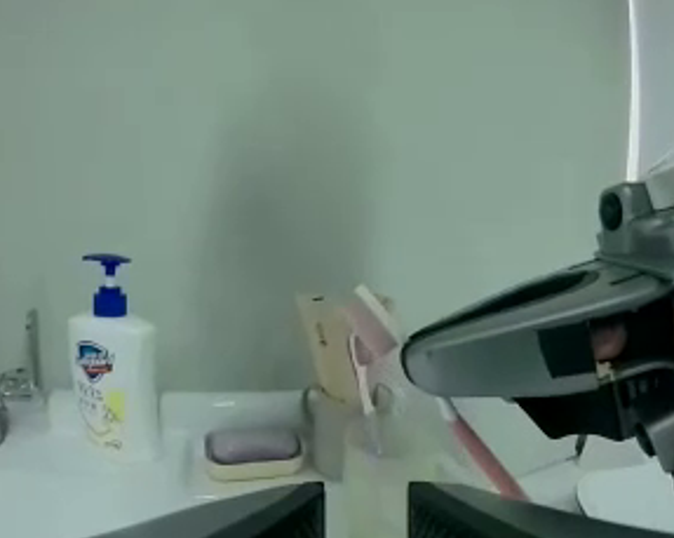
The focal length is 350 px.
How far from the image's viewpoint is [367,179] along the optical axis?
571 millimetres

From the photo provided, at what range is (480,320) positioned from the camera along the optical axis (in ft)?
0.439

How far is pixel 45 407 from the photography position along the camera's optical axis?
0.320 m

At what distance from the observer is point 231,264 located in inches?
20.59

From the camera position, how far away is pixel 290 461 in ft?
1.098

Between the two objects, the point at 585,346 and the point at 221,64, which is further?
the point at 221,64

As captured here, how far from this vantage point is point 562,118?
665 mm

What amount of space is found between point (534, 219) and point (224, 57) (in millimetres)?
623

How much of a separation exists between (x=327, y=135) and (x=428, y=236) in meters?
0.236

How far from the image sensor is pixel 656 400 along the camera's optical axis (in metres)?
0.112

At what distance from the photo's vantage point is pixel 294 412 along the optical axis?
1.327ft

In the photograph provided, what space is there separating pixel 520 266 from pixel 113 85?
0.759 m

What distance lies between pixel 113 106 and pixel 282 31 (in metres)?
0.279

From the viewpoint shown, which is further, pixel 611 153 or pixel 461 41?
pixel 611 153

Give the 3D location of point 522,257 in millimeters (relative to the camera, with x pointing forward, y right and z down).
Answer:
(647, 364, -29)

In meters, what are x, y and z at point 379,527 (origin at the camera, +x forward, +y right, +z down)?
(0.237, 0.031, 0.205)

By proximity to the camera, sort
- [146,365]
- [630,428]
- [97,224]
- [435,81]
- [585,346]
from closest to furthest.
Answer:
[585,346] < [630,428] < [146,365] < [97,224] < [435,81]

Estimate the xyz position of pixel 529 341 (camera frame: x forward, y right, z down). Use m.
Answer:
(0.111, 0.067, 0.024)

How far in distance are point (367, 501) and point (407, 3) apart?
754mm

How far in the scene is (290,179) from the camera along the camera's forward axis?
0.539 metres

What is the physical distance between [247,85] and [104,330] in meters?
0.405

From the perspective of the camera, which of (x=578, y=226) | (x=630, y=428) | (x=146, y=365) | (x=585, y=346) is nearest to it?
(x=585, y=346)

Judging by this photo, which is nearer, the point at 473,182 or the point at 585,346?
the point at 585,346
